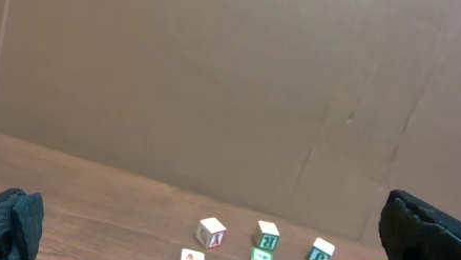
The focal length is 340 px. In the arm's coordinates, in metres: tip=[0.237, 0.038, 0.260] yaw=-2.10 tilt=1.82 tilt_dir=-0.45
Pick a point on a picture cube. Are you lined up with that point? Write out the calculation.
Picture cube: pixel (210, 234)
Going straight down, the gripper lands: below the picture
Gap right in the picture: about 0.090 m
Gap up in the picture: about 0.368 m
Picture right, in the arm's axes = (cos(yaw), sin(yaw)) = (cos(-2.10), sin(-2.10)) = (-0.505, -0.863)
Picture up, in the arm's axes = (-sin(yaw), cos(yaw)) = (0.863, -0.505)
Move = gap right * picture right + gap up * picture up = 0.090 * (-0.505, -0.863) + 0.368 * (0.863, -0.505) = (0.272, -0.264) m
Target = tip + move = (0.237, 0.038) + (0.272, -0.264) = (0.509, -0.226) m
Distance to move = sqrt(0.272^2 + (-0.264)^2) = 0.379 m
Lined up (within 0.02 m)? 0.379 >= 0.02, so no
